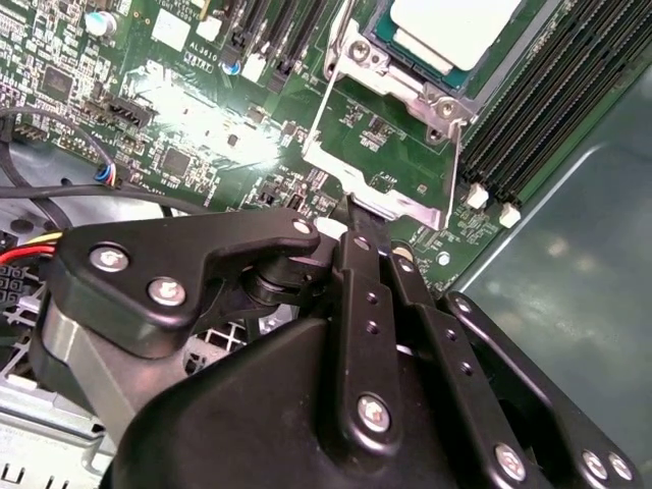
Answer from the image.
Operator: how far is pixel (42, 97) from the cpu cover near (408, 92) in real life
A: 163 millimetres
B: 261 millimetres
C: 63 millimetres
D: 102 millimetres
Robot: A
Operator: i need the depth for the cpu cover near (408, 92)
A: 175 millimetres
B: 320 millimetres
C: 96 millimetres
D: 52 millimetres
Robot: A
Operator: Give the depth of pixel (528, 287) relative to the camera.
A: 203 millimetres
B: 76 millimetres
C: 124 millimetres
Robot: A
Operator: What is the Euclidean distance between pixel (473, 157) and pixel (184, 155)?
A: 210 millimetres
B: 138 millimetres
C: 60 millimetres
D: 91 millimetres
Robot: B
